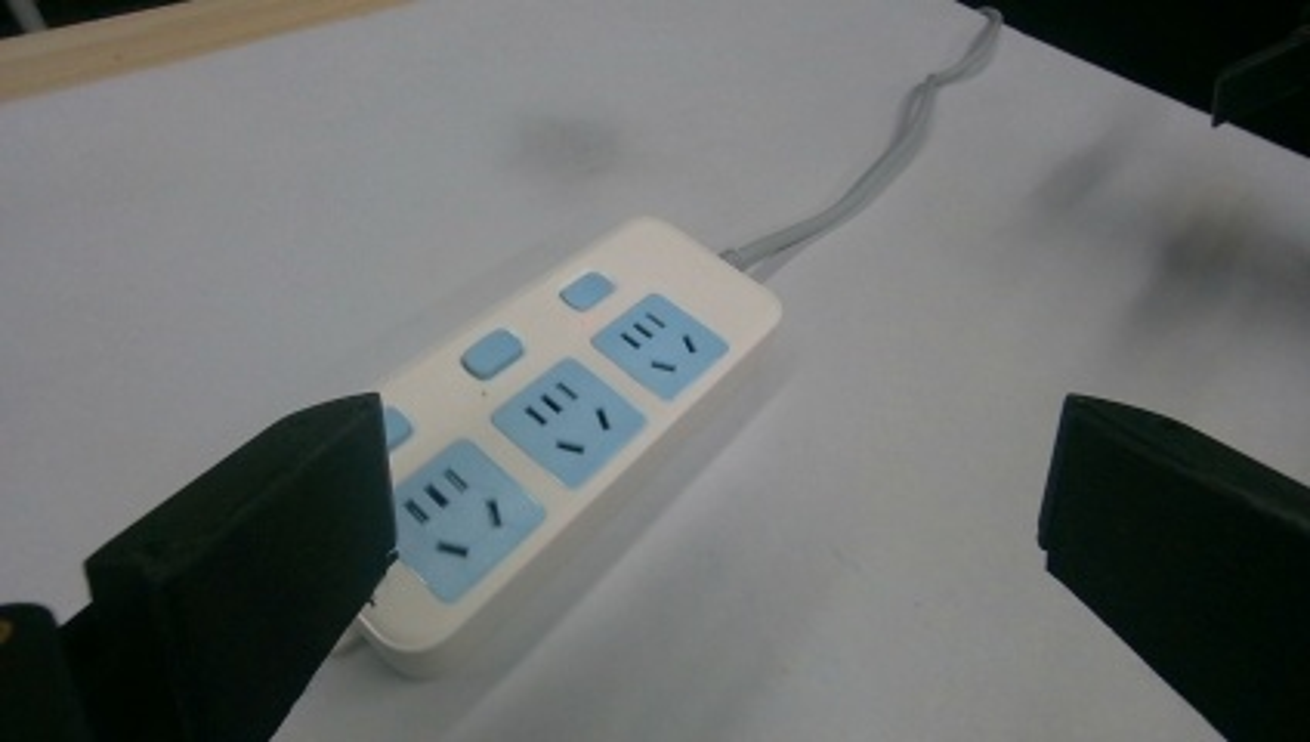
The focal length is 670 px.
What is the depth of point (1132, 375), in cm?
29.1
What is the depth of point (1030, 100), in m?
0.437
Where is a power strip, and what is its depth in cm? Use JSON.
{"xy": [539, 409], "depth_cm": 19.9}
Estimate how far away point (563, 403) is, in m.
0.202
